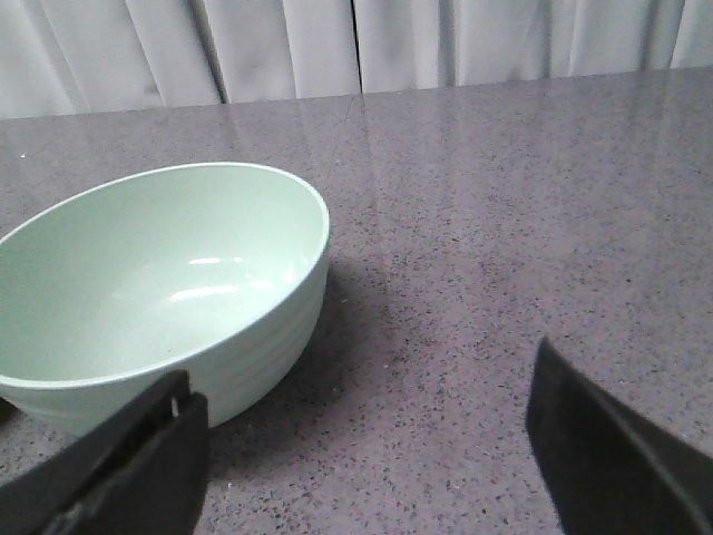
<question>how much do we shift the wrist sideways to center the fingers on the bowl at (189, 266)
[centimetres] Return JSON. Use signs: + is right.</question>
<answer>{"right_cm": -12.2}</answer>
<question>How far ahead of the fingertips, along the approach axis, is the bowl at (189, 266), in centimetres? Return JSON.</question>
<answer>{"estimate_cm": 26.7}</answer>
